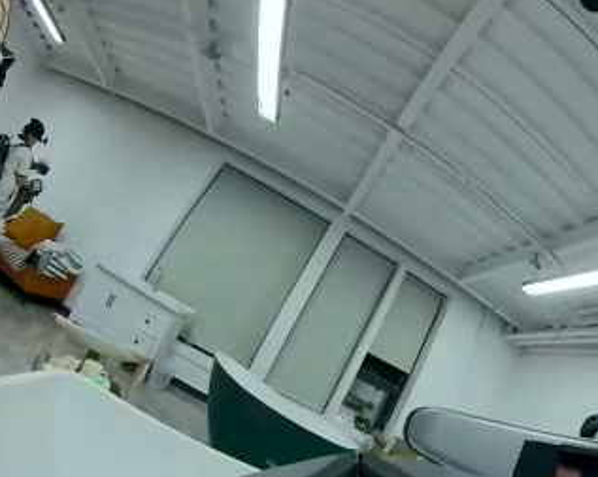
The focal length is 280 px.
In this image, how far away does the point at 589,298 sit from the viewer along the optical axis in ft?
7.010

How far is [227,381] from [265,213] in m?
2.377

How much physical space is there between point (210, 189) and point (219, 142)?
2.249 ft

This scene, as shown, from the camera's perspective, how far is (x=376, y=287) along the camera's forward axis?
3.452 meters

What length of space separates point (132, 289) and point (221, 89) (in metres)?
2.279

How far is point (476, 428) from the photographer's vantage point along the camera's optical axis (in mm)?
92

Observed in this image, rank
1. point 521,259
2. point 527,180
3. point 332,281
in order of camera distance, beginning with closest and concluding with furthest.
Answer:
point 527,180 → point 521,259 → point 332,281

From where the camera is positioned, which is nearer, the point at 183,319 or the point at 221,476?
the point at 221,476

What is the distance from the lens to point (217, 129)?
364.5cm

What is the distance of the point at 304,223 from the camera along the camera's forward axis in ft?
12.163

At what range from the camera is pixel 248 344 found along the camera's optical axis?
3.156 m

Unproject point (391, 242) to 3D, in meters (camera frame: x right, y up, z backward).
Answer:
(1.198, -0.021, -3.646)

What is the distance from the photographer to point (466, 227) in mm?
2744

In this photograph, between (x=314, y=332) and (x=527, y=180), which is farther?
(x=314, y=332)

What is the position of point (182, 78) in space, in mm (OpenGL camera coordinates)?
(-1403, 1927, -3332)

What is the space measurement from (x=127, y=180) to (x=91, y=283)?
151.8cm

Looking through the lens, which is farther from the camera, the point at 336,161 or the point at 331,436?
the point at 336,161

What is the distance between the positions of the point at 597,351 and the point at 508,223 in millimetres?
2056

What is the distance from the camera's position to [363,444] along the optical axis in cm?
265.0

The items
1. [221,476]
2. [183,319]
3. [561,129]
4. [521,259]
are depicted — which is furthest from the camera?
[183,319]

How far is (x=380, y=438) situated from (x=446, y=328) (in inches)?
66.03

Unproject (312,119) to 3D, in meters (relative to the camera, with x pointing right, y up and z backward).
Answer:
(0.106, 1.186, -2.883)

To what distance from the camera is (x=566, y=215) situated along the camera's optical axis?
5.919 ft
